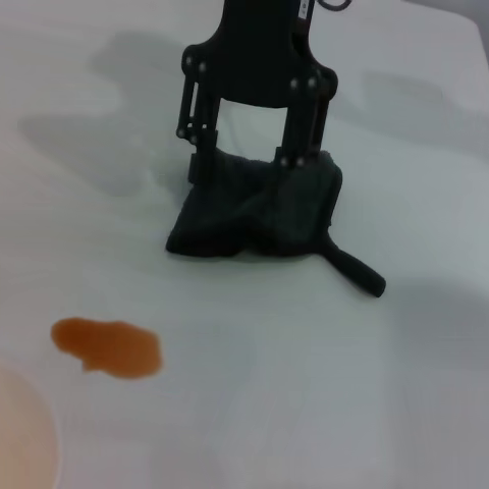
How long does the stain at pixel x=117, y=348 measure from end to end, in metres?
about 0.050 metres

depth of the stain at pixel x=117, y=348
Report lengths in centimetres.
about 30.8 centimetres

